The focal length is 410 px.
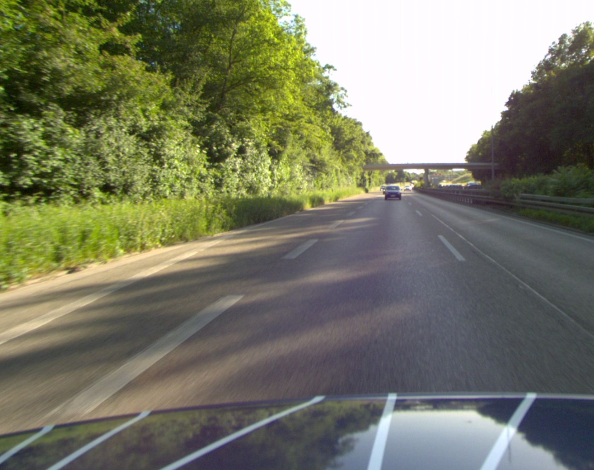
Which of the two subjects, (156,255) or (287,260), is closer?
(287,260)

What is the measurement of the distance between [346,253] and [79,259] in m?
5.53

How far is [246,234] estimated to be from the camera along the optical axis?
15.3 meters

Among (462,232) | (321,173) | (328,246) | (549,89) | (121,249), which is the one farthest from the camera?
(321,173)

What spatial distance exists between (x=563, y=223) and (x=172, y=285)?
37.1 feet

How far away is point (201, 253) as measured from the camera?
11488mm

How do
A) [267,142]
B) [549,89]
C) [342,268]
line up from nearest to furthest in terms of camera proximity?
[342,268] → [267,142] → [549,89]

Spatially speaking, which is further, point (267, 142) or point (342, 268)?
point (267, 142)

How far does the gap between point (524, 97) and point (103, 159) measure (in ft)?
169

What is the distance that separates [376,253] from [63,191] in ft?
30.7

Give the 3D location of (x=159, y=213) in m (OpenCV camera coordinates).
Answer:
(-3.50, -0.65, 12.30)

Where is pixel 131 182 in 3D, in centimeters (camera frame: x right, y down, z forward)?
(-545, -190, 1584)

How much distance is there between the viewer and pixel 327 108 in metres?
43.3

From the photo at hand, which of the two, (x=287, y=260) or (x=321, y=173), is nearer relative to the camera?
(x=287, y=260)

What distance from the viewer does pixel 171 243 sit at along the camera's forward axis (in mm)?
12688

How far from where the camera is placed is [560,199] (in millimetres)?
13723

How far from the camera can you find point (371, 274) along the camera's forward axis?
775 cm

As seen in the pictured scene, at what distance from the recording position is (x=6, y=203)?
535 inches

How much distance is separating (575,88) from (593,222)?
36.6 meters

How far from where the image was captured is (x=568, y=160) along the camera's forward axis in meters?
47.8

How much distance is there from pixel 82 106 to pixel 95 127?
731 mm

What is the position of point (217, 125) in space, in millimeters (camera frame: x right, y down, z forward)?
(-4476, -6569, 25669)

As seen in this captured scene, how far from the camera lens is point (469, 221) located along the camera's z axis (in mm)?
16685
